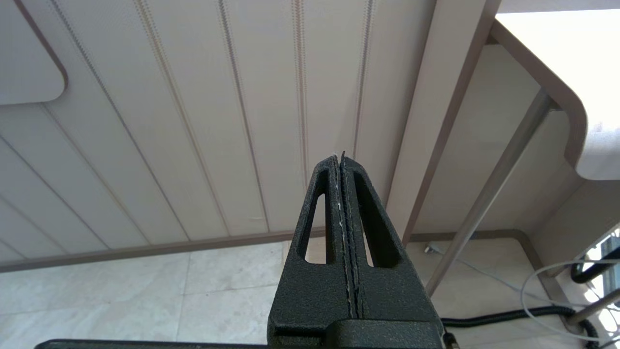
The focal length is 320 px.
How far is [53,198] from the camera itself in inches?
30.21

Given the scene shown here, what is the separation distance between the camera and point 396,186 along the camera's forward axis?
80.7cm

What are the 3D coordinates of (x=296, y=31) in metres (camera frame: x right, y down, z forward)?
(-0.020, -0.250, 0.537)

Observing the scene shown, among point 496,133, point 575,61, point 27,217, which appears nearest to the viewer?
point 575,61

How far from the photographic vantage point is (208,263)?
93.8cm

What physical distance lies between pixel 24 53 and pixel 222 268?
0.66 m

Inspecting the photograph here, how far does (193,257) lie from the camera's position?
0.95m

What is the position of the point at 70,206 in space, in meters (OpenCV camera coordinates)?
(-0.596, 0.070, 0.793)

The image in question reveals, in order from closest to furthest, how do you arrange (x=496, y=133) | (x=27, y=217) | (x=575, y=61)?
1. (x=575, y=61)
2. (x=496, y=133)
3. (x=27, y=217)

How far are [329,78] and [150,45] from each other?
0.32m

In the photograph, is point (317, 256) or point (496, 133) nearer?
point (496, 133)

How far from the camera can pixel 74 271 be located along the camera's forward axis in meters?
0.95

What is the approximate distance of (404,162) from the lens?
0.73m

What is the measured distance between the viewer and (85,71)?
0.55 m

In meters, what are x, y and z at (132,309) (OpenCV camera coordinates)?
(-0.480, 0.360, 0.867)

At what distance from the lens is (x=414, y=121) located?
2.109 ft

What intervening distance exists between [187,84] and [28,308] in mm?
835

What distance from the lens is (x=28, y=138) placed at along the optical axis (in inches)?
25.09

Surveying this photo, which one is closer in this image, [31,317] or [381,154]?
[381,154]

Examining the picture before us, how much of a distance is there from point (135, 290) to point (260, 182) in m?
0.49

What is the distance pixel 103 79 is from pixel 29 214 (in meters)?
0.49

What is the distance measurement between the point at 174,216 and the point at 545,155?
0.95 metres

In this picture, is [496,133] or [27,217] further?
[27,217]
